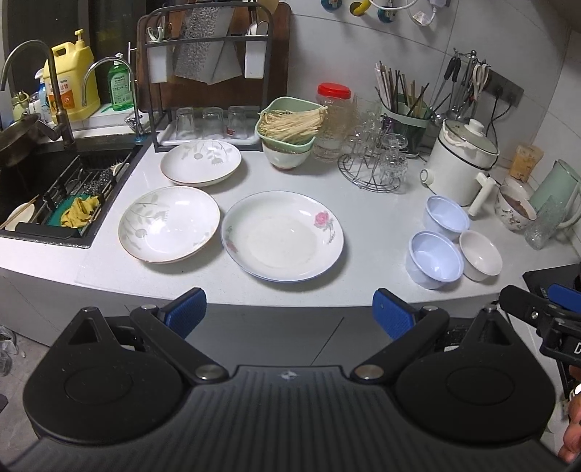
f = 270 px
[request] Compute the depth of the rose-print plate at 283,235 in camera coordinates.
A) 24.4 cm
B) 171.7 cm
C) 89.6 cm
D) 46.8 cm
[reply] D
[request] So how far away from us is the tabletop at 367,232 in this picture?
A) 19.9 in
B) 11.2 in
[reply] A
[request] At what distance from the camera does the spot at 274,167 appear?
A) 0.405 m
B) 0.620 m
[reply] B
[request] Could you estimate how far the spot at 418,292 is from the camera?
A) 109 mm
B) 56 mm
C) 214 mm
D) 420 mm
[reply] D
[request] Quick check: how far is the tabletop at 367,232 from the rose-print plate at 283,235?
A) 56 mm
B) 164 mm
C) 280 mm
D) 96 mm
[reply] B
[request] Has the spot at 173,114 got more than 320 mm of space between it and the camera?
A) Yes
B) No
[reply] A
